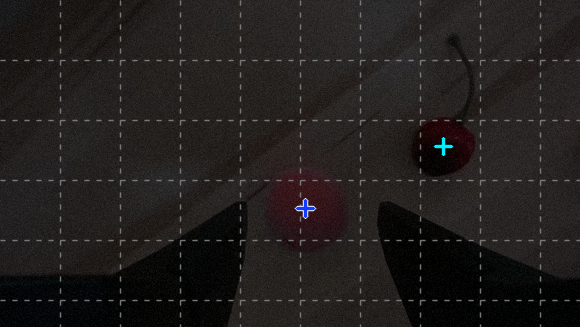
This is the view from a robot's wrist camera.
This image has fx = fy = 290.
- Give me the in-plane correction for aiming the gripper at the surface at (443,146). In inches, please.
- right by 1.9 inches, up by 0.9 inches
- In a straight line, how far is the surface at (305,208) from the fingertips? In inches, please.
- 0.4 inches
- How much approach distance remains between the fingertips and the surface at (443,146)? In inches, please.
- 0.5 inches
